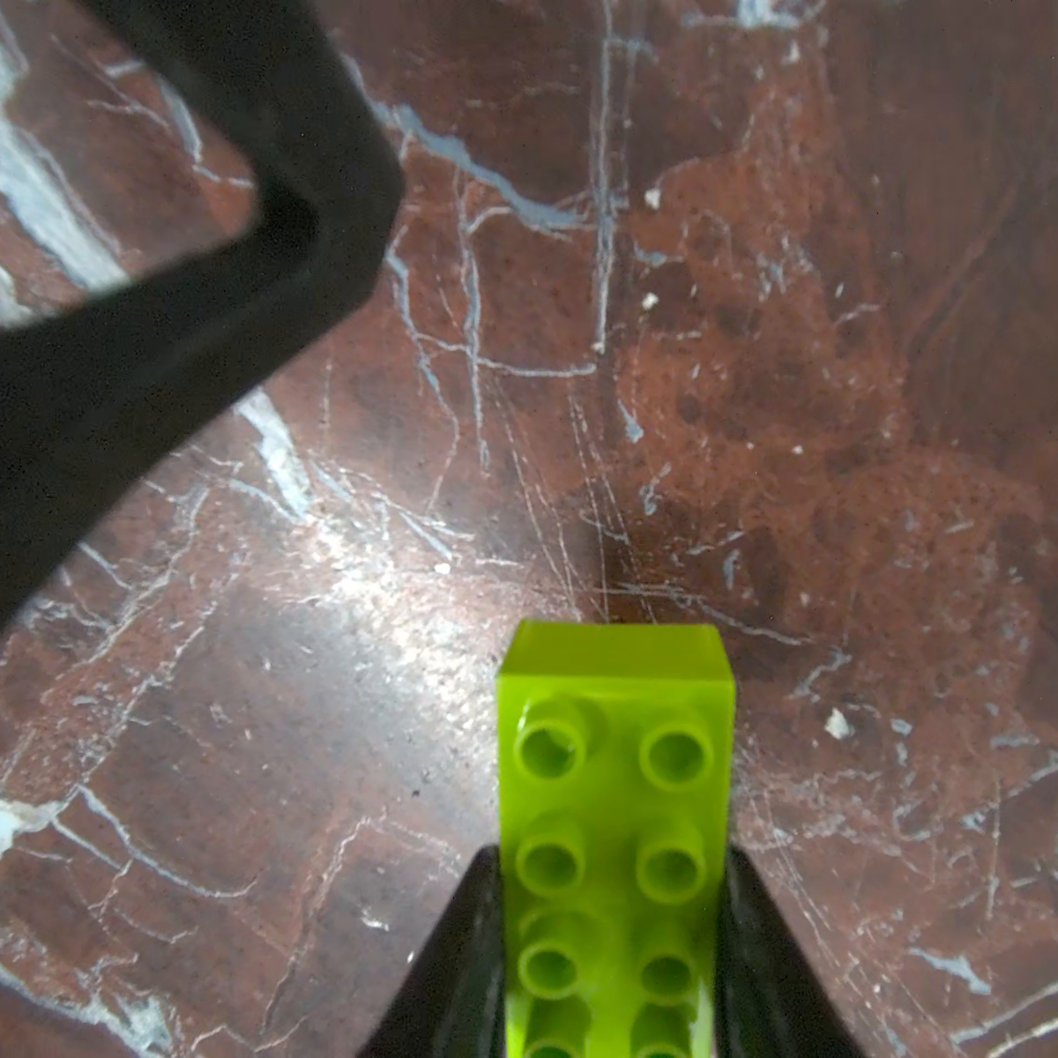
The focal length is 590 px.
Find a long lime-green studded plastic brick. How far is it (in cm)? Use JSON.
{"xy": [616, 699], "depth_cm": 7.8}
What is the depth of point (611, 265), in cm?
10.5
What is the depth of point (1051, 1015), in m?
0.139
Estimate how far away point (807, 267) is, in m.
0.104
